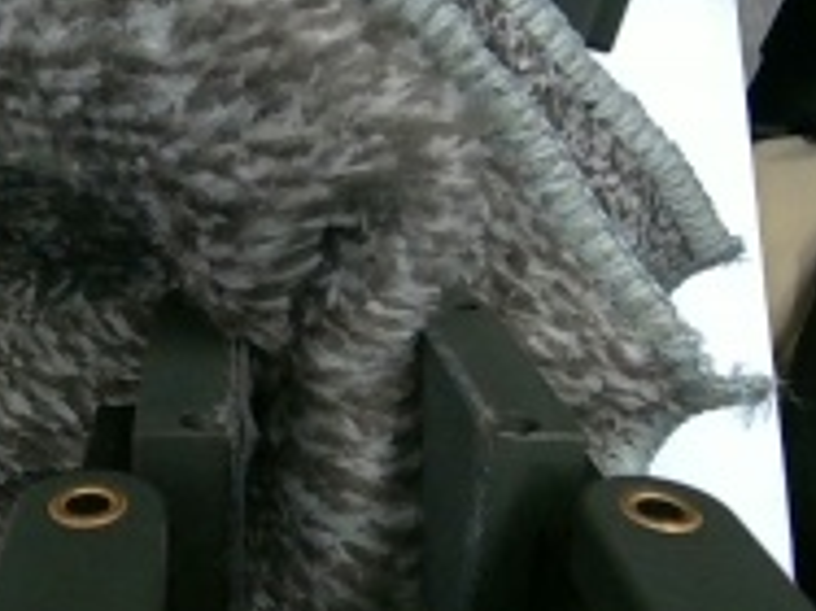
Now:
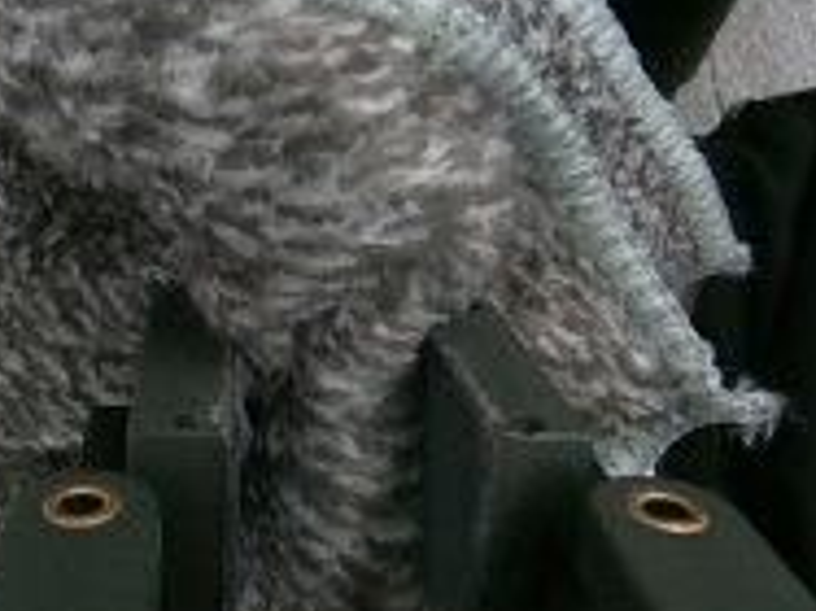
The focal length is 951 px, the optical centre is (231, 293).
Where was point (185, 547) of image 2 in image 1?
on the gripper
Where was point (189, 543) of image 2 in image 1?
on the gripper
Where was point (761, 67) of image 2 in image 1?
out of view
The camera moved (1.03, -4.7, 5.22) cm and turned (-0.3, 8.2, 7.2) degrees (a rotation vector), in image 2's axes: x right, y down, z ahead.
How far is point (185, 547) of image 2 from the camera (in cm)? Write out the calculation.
Match in image 1: it moves with the camera, so can't triangulate
Depth: about 7.9 cm
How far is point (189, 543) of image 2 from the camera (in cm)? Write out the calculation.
Match in image 1: it moves with the camera, so can't triangulate
Depth: about 7.9 cm
